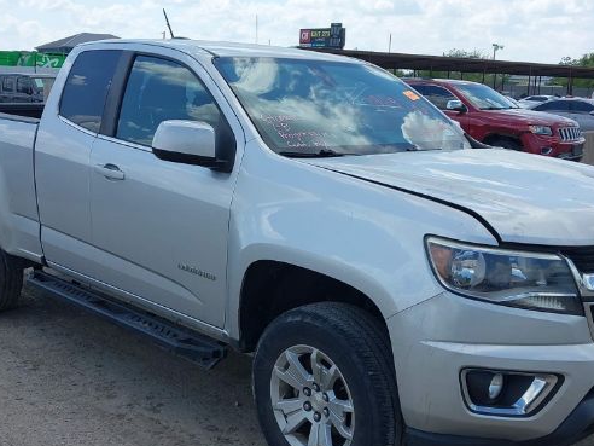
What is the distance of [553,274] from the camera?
2.98 metres

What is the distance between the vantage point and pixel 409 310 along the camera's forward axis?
3.00 metres

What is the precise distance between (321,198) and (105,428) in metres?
1.78

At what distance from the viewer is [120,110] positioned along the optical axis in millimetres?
4645

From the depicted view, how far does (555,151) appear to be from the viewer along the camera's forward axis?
46.8 feet

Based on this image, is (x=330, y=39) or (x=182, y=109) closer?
(x=182, y=109)

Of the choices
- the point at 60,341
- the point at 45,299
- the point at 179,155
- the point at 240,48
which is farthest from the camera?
the point at 45,299

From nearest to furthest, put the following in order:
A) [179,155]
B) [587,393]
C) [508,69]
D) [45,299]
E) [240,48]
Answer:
[587,393] → [179,155] → [240,48] → [45,299] → [508,69]

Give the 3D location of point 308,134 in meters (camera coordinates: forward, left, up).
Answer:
(4.03, -0.06, 0.43)

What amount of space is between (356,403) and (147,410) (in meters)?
1.64

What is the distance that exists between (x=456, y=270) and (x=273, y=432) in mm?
1260

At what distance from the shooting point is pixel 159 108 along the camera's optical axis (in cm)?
445

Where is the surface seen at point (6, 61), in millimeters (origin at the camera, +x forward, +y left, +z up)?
(48716, 17143, 9513)

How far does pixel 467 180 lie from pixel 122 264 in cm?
198

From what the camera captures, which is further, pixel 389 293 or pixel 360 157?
pixel 360 157

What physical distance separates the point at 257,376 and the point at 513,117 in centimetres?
1194

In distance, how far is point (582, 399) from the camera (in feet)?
9.82

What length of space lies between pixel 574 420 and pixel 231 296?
161 centimetres

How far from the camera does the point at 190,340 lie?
4.11m

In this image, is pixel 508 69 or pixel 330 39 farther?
pixel 330 39

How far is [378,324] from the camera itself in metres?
3.28

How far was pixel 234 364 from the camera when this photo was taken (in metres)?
5.21

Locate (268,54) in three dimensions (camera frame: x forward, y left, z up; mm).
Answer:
(4605, 158, 927)
